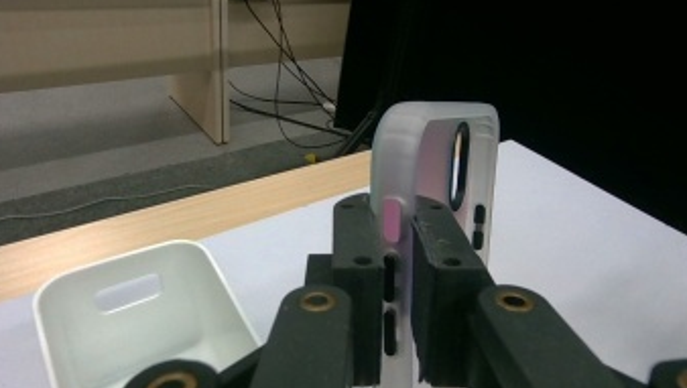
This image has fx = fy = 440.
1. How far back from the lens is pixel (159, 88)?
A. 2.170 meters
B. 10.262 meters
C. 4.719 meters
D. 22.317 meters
A.
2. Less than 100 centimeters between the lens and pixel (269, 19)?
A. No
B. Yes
A.
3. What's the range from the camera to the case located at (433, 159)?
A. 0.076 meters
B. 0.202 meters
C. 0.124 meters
C.
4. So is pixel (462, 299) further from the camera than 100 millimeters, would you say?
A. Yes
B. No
B.
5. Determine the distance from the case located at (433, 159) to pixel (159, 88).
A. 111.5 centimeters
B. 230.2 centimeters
B.
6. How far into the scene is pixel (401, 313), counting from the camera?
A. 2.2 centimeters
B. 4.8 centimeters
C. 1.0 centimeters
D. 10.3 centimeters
D.
